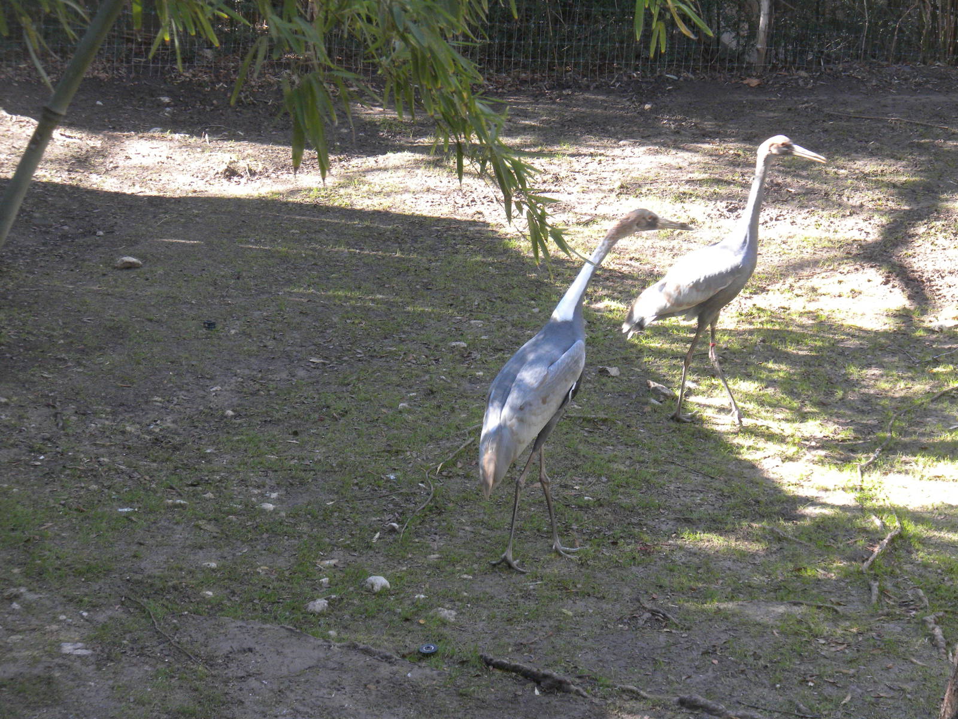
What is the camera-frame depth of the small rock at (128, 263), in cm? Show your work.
Opposite edges: (114, 262), (142, 262)
Actual size parallel to the image plane ≈ 13.1 cm
Apparent size = 142 - 114 = 28 px
Focal length ≈ 2760 px
Depth = focal length · actual size / apparent size = 2760 · 13.1 / 28 = 1291.3 cm
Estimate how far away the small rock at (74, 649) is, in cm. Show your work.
Opposite edges: (60, 648), (91, 650)
Actual size parallel to the image plane ≈ 9.7 cm
Apparent size = √((91 - 60)² + (650 - 648)²) = 31 px
Depth = focal length · actual size / apparent size = 2760 · 9.7 / 31 = 863.6 cm
